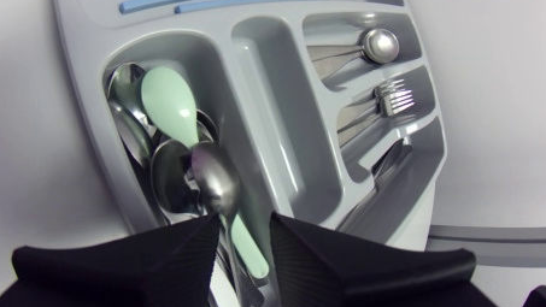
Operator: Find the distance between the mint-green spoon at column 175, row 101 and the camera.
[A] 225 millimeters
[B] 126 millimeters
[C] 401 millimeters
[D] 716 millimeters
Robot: B
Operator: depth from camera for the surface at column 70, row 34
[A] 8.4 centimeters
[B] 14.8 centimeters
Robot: A
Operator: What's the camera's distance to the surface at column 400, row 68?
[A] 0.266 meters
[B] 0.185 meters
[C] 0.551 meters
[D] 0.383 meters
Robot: A
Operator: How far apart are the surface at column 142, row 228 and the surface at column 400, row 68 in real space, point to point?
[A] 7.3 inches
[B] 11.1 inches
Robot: B
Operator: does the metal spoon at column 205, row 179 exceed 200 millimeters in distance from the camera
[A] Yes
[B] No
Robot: B
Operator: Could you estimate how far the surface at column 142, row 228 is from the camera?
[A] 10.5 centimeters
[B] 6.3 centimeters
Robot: A
